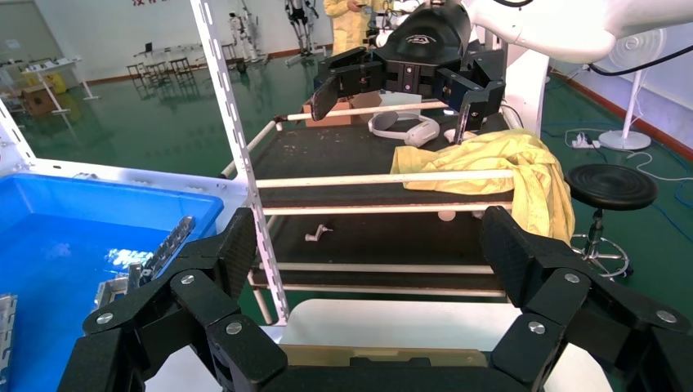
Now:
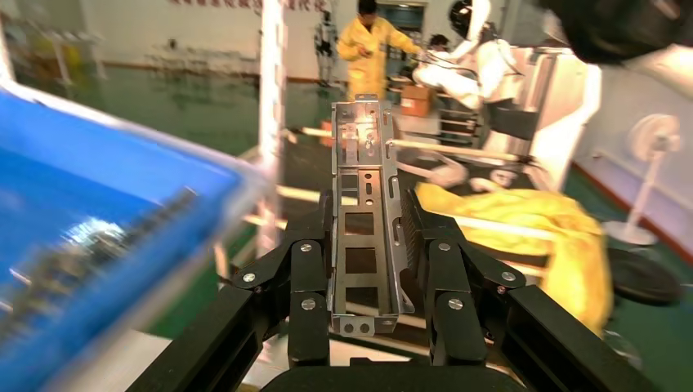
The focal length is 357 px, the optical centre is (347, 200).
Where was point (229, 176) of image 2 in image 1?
[212, 201]
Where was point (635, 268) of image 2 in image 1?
[612, 178]
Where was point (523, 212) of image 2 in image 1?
[485, 157]
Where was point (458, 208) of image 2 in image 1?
[432, 164]
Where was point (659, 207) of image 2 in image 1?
[653, 110]
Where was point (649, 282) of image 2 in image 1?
[623, 190]
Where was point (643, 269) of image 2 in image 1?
[619, 179]
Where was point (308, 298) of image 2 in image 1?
on the gripper
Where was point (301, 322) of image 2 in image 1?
on the gripper
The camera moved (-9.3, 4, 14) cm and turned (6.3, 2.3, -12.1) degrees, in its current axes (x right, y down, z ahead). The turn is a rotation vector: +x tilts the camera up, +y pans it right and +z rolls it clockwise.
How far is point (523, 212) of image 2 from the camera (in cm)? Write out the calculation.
Match in image 1: (485, 157)
Lens distortion: small
Without the rotation = (485, 157) rotated by (-6.3, -2.3, 12.1) degrees = (470, 224)
Shift in x = 470 - 523 = -53 px
Pixels from centre = 470 - 347 = 123 px
Depth = (focal length * move right - pixels from centre * move ahead) / shift = (357 * (-9.3) - 123 * 14) / (-53) = (-3320.1 - 1722) / (-53) = -5042.1 / (-53) = 95.1 cm
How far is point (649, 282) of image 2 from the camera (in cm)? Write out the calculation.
Match in image 1: (623, 190)
Lens distortion: small
Without the rotation = (623, 190) rotated by (-6.3, -2.3, 12.1) degrees = (596, 284)
Shift in x = 596 - 649 = -53 px
Pixels from centre = 596 - 347 = 249 px
Depth = (focal length * move right - pixels from centre * move ahead) / shift = (357 * (-9.3) - 249 * 14) / (-53) = (-3320.1 - 3486) / (-53) = -6806.1 / (-53) = 128.4 cm
